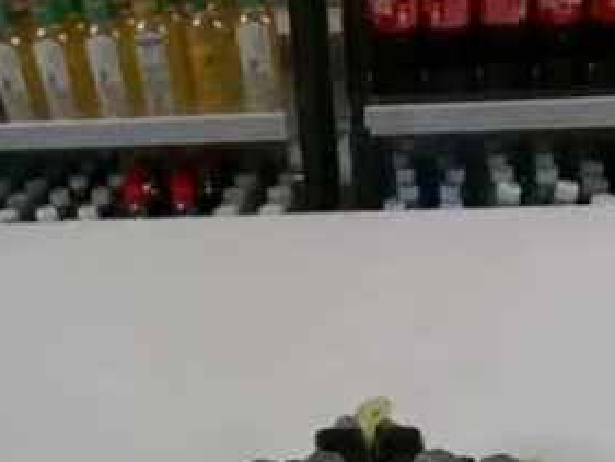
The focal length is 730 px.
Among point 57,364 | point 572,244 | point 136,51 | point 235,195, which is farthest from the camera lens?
point 235,195

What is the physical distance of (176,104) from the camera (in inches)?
41.25

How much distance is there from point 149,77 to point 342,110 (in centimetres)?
29.4

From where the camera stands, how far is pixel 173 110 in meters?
1.05

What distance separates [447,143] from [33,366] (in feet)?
3.12

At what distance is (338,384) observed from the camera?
1.154ft

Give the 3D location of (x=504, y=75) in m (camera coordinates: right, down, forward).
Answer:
(0.265, -0.207, 0.974)

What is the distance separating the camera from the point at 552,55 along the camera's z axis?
0.95 m

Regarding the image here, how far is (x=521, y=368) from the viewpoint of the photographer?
0.35 meters

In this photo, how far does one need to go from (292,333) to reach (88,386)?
10.8 centimetres

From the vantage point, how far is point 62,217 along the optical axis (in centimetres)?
117.1

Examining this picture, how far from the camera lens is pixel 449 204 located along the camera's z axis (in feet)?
3.60

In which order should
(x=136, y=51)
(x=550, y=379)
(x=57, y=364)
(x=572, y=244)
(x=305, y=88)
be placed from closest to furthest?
(x=550, y=379)
(x=57, y=364)
(x=572, y=244)
(x=305, y=88)
(x=136, y=51)

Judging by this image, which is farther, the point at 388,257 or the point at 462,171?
the point at 462,171

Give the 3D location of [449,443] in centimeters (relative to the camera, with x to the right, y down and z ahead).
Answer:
(6.2, 9.2, 30.5)

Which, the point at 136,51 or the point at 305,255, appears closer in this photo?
the point at 305,255

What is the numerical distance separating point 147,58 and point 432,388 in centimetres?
80.3

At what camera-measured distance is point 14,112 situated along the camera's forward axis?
1088 millimetres

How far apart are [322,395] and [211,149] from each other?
92.9 cm

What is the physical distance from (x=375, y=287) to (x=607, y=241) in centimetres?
15.5

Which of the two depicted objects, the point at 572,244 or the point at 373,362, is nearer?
the point at 373,362

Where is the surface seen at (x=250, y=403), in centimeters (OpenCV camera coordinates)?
(-2.7, 8.3, 34.4)

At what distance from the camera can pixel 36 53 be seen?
104.7cm
